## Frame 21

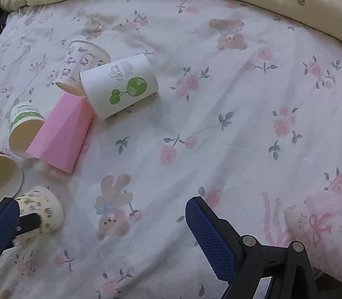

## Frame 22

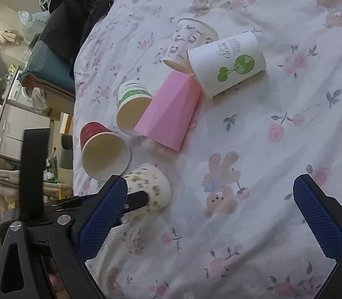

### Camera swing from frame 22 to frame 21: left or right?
right

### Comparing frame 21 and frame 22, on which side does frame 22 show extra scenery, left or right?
left

